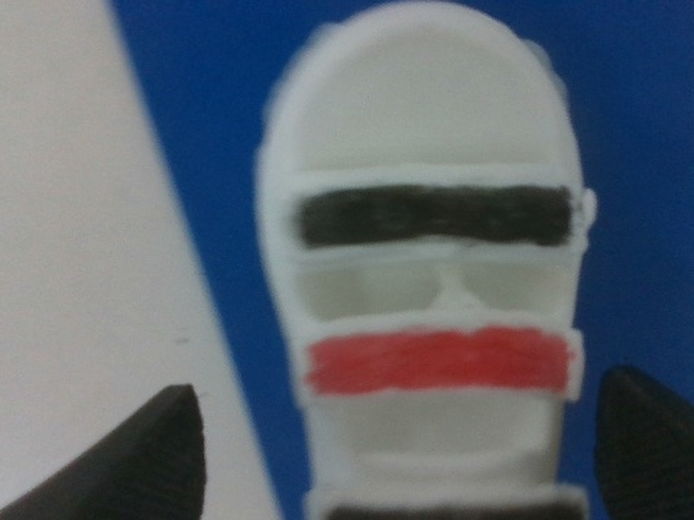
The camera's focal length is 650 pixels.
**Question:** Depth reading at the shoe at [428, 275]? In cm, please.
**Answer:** Its depth is about 9.9 cm.

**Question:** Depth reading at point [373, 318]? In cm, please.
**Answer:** Its depth is about 9.6 cm.

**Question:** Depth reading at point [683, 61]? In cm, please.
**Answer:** Its depth is about 11.9 cm.

